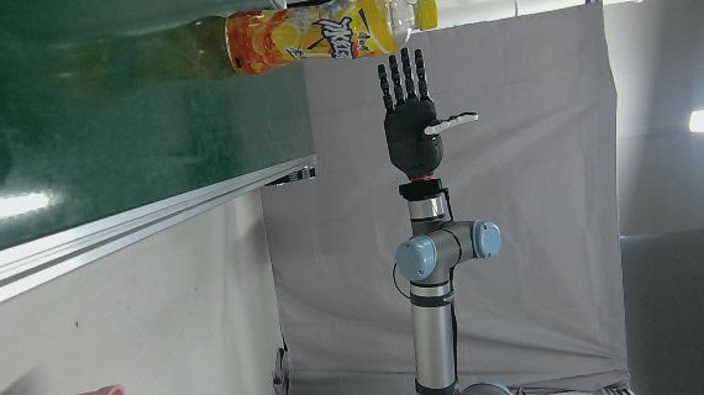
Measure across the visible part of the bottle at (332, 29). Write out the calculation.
True span ≈ 5.5 cm
Edge pixels: (328, 2), (336, 57)
Span in pixels = sqrt((336 - 328)^2 + (57 - 2)^2) = 56 px
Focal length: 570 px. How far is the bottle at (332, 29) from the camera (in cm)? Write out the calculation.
Depth = focal length * true span / span in pixels = 570 * 5.5 / 56 = 56.0 cm
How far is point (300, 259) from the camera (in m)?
1.570
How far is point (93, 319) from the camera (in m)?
0.646
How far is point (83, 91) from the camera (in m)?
0.281
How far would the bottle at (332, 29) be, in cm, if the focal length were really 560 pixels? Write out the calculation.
Depth = focal length * true span / span in pixels = 560 * 5.5 / 56 = 55.0 cm
